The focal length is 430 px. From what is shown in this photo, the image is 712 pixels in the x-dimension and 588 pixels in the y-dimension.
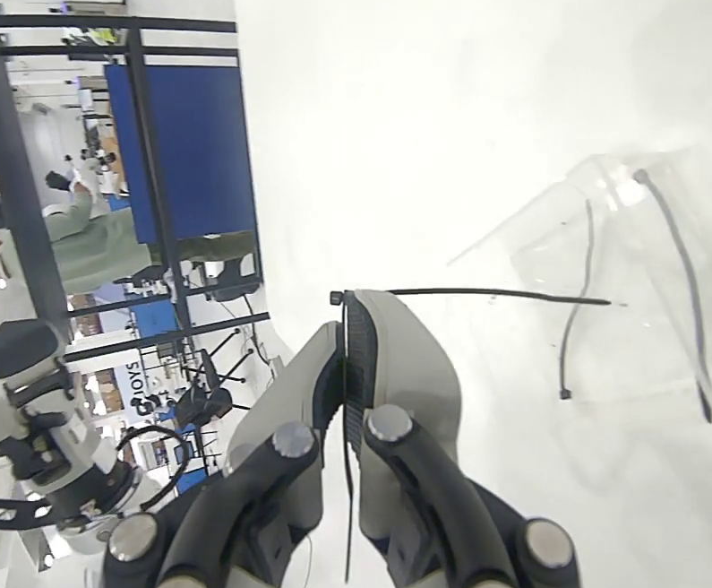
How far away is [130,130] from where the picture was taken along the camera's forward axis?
149.0 cm

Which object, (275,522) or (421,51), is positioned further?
(421,51)

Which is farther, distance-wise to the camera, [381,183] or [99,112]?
[99,112]

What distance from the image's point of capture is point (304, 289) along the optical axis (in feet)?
1.641

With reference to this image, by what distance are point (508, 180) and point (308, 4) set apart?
26.8 cm

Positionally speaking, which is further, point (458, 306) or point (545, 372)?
point (458, 306)

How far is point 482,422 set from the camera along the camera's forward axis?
27.0 cm

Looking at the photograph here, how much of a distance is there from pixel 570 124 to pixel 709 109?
0.052m

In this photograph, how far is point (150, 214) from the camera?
60.81 inches

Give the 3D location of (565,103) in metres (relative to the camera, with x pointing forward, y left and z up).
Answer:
(0.191, -0.090, 0.081)

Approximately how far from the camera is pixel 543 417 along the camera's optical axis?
9.00 inches

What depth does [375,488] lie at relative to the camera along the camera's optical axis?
0.286 ft

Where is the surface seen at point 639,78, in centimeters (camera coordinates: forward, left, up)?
(16.4, -10.5, 7.9)

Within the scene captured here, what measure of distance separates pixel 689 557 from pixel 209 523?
8.15 inches

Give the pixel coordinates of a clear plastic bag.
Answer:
(549,226)

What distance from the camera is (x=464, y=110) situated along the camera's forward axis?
0.241m

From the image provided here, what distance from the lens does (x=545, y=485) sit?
23.4cm

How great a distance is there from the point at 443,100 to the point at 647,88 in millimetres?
112
